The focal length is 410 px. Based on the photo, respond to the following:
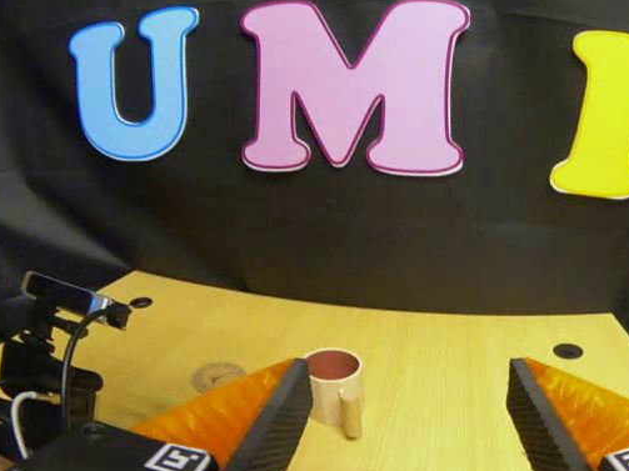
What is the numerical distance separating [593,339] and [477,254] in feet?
0.922

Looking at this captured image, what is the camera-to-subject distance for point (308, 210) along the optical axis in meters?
0.686

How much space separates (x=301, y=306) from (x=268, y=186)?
0.962ft

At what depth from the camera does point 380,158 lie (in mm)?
603

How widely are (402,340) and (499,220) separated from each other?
28.6 centimetres

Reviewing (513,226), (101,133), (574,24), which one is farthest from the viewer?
(101,133)

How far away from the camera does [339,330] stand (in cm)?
71.1

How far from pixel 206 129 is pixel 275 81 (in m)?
0.158

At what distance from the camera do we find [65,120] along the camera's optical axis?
0.710m

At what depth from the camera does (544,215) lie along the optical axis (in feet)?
1.883

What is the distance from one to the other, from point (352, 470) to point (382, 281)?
40.7cm

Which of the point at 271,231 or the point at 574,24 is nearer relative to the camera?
the point at 574,24

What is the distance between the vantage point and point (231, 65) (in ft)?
1.965

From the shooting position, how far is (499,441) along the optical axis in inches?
15.60

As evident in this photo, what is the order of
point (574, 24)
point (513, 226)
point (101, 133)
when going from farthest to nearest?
point (101, 133)
point (513, 226)
point (574, 24)

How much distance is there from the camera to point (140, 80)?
2.099 ft

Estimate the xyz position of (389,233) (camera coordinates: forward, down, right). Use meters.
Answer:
(0.665, -0.004, 0.125)

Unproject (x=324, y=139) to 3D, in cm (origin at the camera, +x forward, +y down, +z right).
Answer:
(61.1, -16.9, 1.3)

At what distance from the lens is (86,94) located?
0.654 m

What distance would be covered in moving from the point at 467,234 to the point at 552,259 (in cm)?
16.6

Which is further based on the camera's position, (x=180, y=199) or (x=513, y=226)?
(x=180, y=199)

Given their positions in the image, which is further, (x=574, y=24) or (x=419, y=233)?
(x=419, y=233)

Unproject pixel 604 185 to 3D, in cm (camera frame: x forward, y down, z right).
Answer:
(51.4, -8.0, 45.8)
